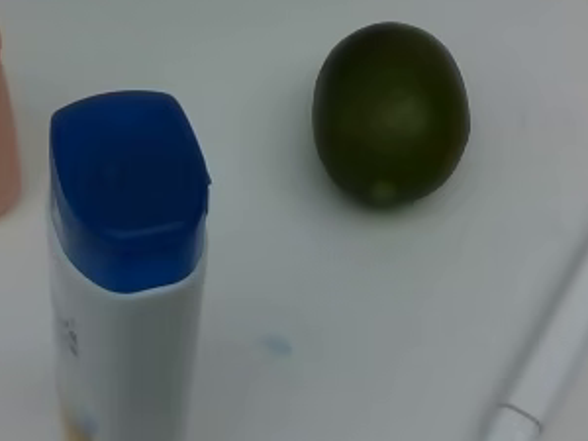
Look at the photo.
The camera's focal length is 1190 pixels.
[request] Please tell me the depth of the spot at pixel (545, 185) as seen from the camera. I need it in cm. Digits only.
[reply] 41.6
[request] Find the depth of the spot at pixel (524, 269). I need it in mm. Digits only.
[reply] 394
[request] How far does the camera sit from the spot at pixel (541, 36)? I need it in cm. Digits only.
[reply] 45.8
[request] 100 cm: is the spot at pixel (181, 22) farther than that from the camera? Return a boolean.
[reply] False
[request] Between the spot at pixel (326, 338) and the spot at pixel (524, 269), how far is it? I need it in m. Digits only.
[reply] 0.071
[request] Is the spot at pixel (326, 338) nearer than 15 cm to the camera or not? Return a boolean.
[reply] False
